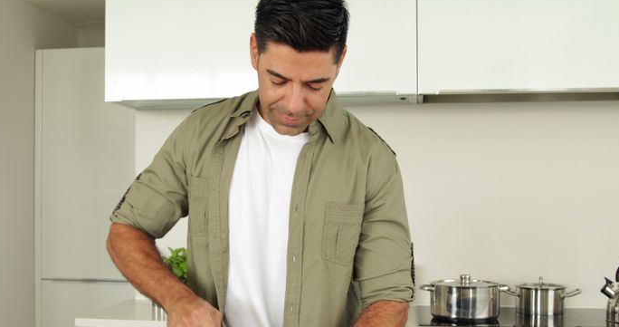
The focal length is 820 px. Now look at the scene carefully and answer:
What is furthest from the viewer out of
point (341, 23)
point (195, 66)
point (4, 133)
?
point (4, 133)

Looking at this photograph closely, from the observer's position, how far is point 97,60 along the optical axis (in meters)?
5.17

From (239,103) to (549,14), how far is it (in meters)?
1.76

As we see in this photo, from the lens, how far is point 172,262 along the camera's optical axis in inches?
135

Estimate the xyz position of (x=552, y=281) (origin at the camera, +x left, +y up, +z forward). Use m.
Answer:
(-1.07, -0.52, 3.71)

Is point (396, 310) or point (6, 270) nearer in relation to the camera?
point (396, 310)

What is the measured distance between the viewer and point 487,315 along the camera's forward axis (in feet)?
10.6

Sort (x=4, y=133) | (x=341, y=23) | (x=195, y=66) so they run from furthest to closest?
(x=4, y=133) > (x=195, y=66) > (x=341, y=23)

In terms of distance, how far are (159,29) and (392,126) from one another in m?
1.12

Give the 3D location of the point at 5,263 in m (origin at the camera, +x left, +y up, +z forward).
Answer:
(1.85, -0.60, 4.90)

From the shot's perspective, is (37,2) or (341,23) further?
(37,2)

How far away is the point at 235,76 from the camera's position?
135 inches

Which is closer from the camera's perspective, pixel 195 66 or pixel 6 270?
pixel 195 66

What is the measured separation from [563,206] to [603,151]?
291 mm

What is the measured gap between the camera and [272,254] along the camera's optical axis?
6.37 feet

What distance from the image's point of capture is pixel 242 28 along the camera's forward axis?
3426 mm

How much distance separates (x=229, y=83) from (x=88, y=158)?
2.06 metres

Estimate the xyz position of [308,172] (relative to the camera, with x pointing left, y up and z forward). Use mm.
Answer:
(4, -21, 1927)

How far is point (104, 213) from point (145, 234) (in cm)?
334

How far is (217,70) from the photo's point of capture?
344 cm

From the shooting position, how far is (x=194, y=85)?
11.3 ft

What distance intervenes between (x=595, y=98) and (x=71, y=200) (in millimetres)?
3193

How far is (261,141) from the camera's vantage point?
201 centimetres
